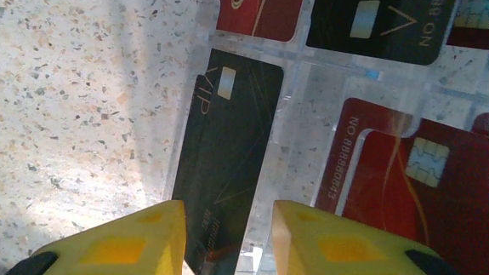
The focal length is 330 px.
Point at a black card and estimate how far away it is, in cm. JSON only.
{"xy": [235, 99], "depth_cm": 11.7}
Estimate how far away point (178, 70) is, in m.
0.146
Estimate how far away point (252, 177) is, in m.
0.106
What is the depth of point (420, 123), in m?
0.088
